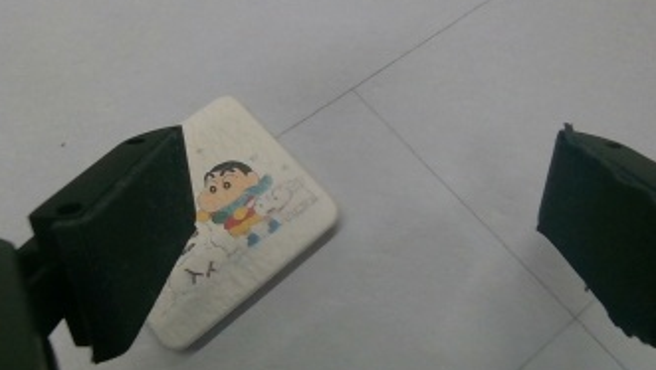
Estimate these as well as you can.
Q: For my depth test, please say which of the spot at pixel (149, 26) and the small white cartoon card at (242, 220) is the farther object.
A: the spot at pixel (149, 26)
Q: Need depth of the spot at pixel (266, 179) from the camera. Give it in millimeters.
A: about 124 mm
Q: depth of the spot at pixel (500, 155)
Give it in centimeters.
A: about 13 cm
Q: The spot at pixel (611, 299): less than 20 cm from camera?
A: yes
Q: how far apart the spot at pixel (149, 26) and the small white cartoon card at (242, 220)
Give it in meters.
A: about 0.09 m
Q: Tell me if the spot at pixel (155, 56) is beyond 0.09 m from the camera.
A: yes
